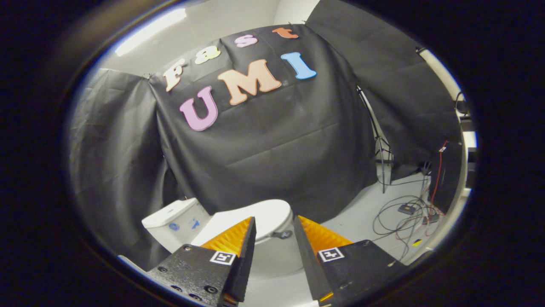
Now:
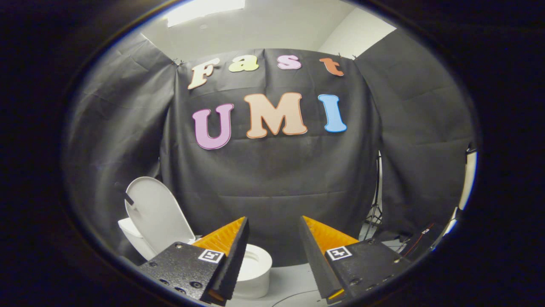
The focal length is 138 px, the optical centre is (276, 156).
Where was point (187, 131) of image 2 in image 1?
[179, 123]
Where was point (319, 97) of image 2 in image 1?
[282, 57]
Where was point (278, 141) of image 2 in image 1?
[259, 99]
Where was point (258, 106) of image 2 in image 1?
[232, 79]
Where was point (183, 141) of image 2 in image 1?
[179, 133]
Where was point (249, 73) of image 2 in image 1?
[215, 60]
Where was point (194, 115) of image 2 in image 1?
[181, 108]
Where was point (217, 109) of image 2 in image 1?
[198, 95]
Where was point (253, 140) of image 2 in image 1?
[238, 106]
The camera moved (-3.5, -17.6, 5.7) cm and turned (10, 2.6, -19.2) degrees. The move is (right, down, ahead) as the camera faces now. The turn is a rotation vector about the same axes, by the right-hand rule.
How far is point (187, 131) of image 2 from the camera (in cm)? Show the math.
In image 1: (179, 123)
Lens distortion: too large to triangulate
Estimated depth ≈ 74.9 cm
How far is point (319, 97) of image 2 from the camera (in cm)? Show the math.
In image 1: (282, 57)
Lens distortion: too large to triangulate
Estimated depth ≈ 78.1 cm
